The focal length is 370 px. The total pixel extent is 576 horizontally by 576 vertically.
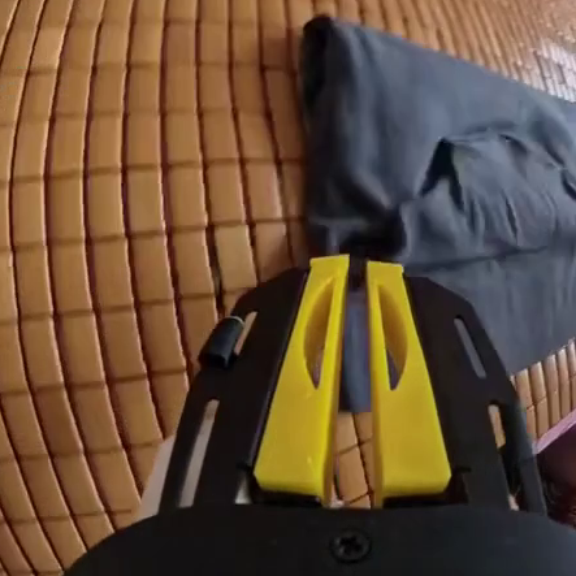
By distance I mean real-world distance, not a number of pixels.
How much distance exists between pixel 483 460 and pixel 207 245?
8.46 inches

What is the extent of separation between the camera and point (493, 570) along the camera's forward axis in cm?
4.0

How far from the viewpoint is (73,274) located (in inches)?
8.64

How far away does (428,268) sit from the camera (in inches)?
11.40

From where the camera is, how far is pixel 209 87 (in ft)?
0.833

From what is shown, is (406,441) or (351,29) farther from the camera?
(351,29)

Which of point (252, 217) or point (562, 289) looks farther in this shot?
point (562, 289)

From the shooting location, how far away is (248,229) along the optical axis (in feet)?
0.831

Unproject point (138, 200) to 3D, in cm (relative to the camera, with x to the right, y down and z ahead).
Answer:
(-10.1, -5.6, 23.3)

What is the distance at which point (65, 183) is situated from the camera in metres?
0.220

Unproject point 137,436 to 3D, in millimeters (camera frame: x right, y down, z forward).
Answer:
(-102, 97, 225)

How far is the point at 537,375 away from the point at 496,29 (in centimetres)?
48.3

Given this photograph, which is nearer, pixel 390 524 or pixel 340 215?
pixel 390 524

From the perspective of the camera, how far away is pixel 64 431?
211 millimetres

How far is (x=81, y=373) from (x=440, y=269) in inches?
11.22

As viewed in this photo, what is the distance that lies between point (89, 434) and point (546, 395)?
0.443 m

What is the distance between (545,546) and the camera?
0.132 feet
